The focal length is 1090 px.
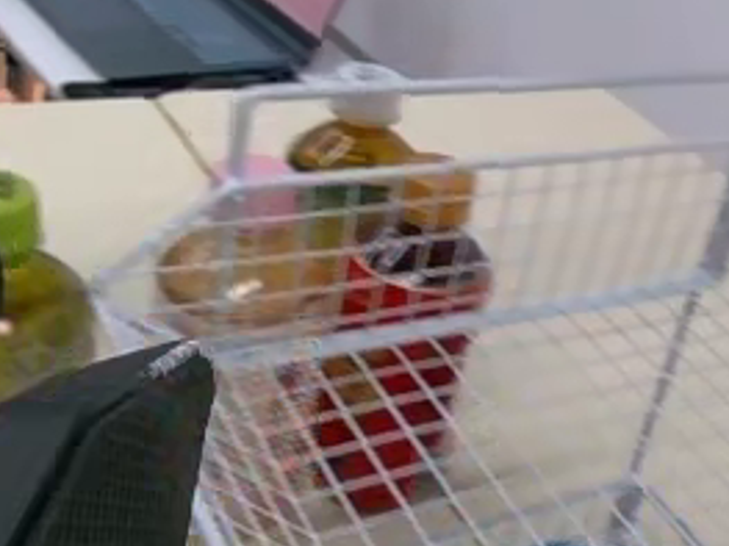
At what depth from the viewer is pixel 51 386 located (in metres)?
0.084

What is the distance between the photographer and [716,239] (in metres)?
0.350

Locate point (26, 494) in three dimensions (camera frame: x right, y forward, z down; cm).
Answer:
(-2.1, 7.0, 1.4)

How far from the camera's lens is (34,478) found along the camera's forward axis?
0.071 m

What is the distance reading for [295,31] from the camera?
1145mm

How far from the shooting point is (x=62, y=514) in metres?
0.071

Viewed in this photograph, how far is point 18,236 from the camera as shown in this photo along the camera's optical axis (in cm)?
34.0

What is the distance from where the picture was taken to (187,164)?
680 mm

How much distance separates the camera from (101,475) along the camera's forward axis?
77 mm

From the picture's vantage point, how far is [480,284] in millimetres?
406

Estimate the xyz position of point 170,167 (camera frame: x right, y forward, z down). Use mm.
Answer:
(-116, 677, -64)
